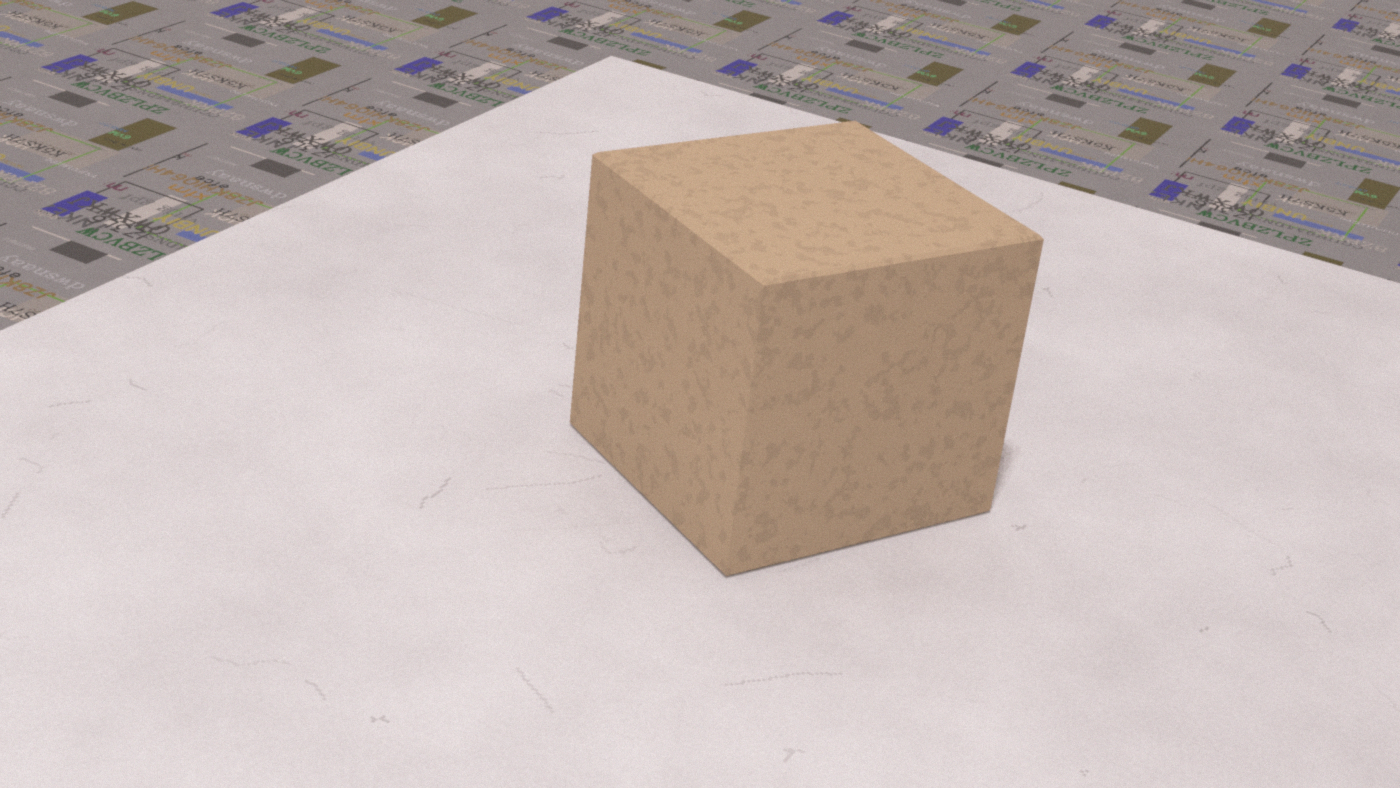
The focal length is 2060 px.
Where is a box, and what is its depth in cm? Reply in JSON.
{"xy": [798, 338], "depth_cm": 37.5}
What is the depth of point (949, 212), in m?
0.402
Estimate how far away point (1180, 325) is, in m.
0.519
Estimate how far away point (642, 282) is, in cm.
40.3
